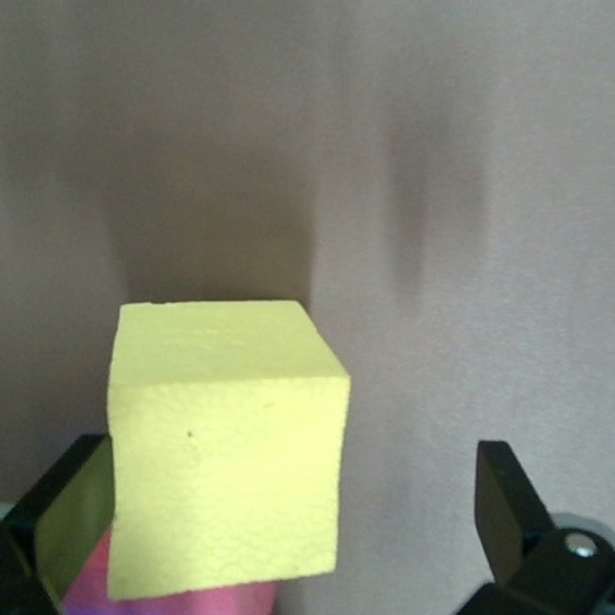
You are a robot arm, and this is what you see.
- gripper tip distance to the yellow block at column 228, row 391 (cm): 3.8
